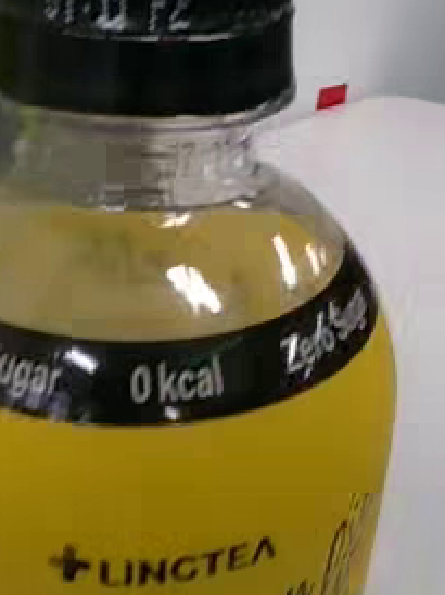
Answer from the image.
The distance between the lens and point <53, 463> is 3.0in.
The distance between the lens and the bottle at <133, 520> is 3.0in.
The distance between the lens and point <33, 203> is 3.3in.
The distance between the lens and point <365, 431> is 3.5in.
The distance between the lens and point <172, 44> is 2.8in.
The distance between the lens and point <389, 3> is 29.1in.
